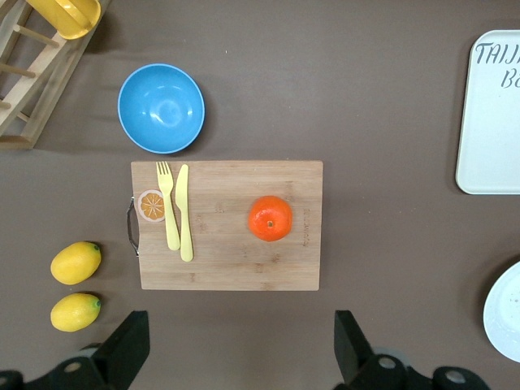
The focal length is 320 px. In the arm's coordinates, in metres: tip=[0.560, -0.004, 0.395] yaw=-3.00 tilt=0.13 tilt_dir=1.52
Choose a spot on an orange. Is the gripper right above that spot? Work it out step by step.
Orange: pixel (270, 221)
Where the gripper would land: (262, 185)
Gap right in the picture ~ 0.012 m
Gap up in the picture ~ -0.047 m
Picture right, in the arm's axes = (cos(yaw), sin(yaw)) = (cos(-3.00), sin(-3.00)) = (-0.990, -0.141)
Picture up, in the arm's axes = (-sin(yaw), cos(yaw)) = (0.141, -0.990)
Move = gap right * picture right + gap up * picture up = 0.012 * (-0.990, -0.141) + (-0.047) * (0.141, -0.990) = (-0.019, 0.045) m
Goal = tip + move = (0.560, -0.004) + (-0.019, 0.045) = (0.541, 0.041) m
Distance to move = sqrt((-0.019)**2 + 0.045**2) = 0.049 m
Lined up (within 0.02 m)? 0.049 >= 0.02, so no
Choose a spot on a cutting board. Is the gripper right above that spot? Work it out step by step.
Cutting board: pixel (231, 259)
Where the gripper would land: (262, 185)
Gap right in the picture ~ -0.057 m
Gap up in the picture ~ -0.135 m
Picture right, in the arm's axes = (cos(yaw), sin(yaw)) = (cos(-3.00), sin(-3.00)) = (-0.990, -0.141)
Picture up, in the arm's axes = (-sin(yaw), cos(yaw)) = (0.141, -0.990)
Move = gap right * picture right + gap up * picture up = -0.057 * (-0.990, -0.141) + (-0.135) * (0.141, -0.990) = (0.037, 0.142) m
Goal = tip + move = (0.560, -0.004) + (0.037, 0.142) = (0.597, 0.138) m
Distance to move = sqrt(0.037**2 + 0.142**2) = 0.147 m
Lined up (within 0.02 m)? 0.147 >= 0.02, so no
